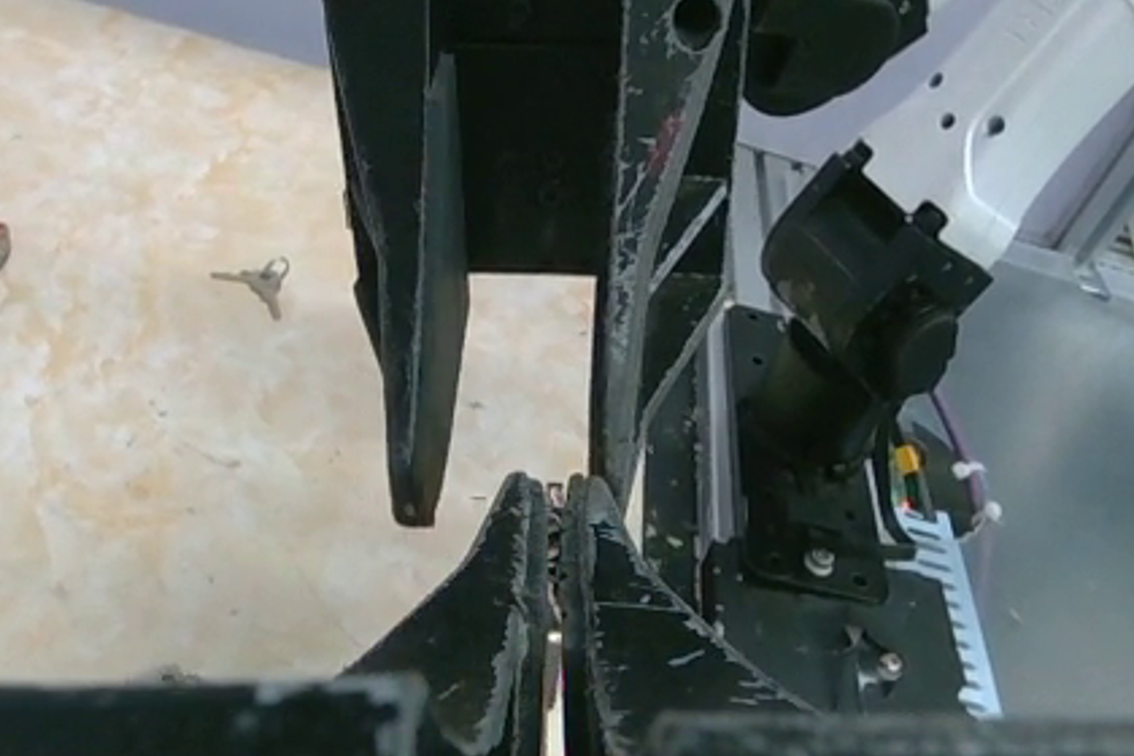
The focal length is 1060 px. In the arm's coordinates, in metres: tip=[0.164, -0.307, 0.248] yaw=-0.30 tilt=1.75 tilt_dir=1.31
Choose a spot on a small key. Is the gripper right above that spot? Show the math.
Small key: pixel (265, 284)
Going straight down, the gripper lands: below the image
Error right in the image ≈ -0.107 m
Error up in the image ≈ 0.330 m
Image right, in the arm's axes = (cos(yaw), sin(yaw)) = (cos(-0.30), sin(-0.30)) = (0.955, -0.296)
Image up, in the arm's axes = (-sin(yaw), cos(yaw)) = (0.296, 0.955)
Move = error right · image right + error up · image up = -0.107 · (0.955, -0.296) + 0.330 · (0.296, 0.955) = (-0.005, 0.347) m
New position = tip + move = (0.164, -0.307) + (-0.005, 0.347) = (0.159, 0.040) m
Length of the move = √((-0.005)² + 0.347²) = 0.347 m
Lined up (within 0.02 m)? 0.347 ≥ 0.02, so no
